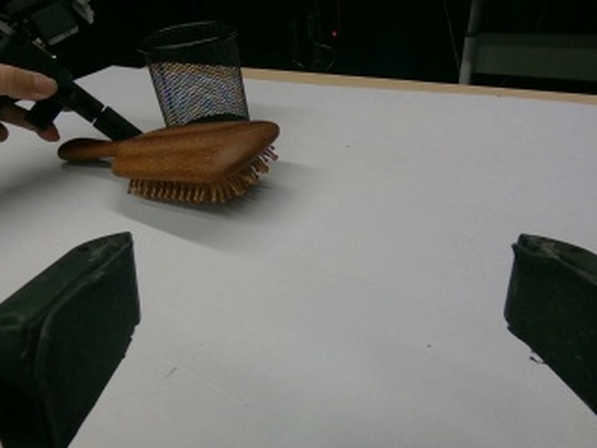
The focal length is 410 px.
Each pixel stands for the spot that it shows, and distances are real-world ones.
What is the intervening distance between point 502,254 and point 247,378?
0.518 ft

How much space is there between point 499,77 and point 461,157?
1.682 m

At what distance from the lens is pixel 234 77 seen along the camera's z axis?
1.155 feet

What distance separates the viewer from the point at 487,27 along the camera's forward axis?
4.924 feet

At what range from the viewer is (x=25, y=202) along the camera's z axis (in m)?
0.335

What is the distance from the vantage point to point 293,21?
5.908ft

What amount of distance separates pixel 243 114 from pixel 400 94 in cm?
17.6

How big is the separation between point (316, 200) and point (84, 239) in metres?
0.168

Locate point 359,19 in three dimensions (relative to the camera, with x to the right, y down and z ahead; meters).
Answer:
(0.271, -0.920, 1.827)

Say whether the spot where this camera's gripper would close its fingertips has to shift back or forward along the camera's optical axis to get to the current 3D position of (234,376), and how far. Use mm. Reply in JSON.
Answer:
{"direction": "forward", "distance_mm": 76}

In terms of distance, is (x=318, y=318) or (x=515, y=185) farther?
(x=515, y=185)

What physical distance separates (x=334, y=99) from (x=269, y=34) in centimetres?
149.3

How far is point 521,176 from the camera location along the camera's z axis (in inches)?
11.66

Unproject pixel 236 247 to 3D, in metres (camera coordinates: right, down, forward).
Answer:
(-0.041, 0.015, 0.263)

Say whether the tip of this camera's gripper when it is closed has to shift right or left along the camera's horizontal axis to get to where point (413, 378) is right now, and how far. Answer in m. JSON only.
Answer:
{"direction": "right", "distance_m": 0.045}

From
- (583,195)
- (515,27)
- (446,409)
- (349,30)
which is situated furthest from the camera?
(349,30)

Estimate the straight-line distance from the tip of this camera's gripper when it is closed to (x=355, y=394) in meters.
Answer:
0.095

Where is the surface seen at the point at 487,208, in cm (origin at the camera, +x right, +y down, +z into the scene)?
(12.4, -1.0, 27.0)

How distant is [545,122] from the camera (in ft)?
1.170

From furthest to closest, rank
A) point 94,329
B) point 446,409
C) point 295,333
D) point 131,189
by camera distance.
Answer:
point 131,189 → point 295,333 → point 446,409 → point 94,329

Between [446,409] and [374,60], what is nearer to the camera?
[446,409]

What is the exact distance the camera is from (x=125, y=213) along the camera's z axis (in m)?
0.307

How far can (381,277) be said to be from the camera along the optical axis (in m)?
0.229

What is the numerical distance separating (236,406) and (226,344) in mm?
34

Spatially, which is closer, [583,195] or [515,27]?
[583,195]

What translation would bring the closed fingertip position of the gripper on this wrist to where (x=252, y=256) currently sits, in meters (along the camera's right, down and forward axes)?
(-0.034, 0.014, 0.141)

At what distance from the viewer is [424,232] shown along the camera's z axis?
0.843 feet
